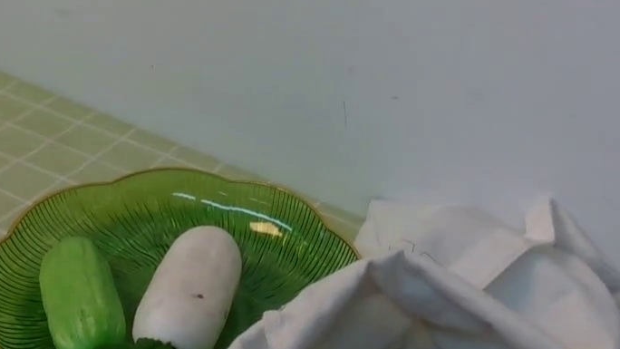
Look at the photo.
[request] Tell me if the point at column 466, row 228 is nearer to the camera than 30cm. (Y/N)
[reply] N
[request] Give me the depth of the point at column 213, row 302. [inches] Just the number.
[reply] 18.5
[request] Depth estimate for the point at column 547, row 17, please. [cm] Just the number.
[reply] 50.8
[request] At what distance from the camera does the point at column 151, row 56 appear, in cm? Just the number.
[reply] 67.6
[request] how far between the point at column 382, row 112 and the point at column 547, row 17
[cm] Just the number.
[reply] 13.5
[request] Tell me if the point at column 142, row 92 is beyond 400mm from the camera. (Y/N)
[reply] Y
